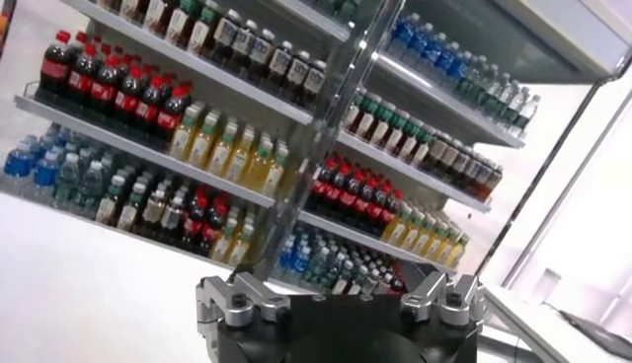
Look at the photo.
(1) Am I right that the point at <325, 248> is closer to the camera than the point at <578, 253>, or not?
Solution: Yes.
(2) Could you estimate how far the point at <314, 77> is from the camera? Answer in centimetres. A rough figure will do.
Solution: 125 cm.
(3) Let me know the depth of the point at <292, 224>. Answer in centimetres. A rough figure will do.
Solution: 125 cm.
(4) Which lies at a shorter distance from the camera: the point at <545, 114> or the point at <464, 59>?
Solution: The point at <464, 59>.
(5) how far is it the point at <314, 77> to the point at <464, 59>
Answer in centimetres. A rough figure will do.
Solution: 68 cm.
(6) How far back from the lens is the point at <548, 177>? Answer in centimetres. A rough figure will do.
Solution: 229 cm.
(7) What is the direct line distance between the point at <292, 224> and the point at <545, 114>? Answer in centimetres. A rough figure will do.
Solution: 186 cm.
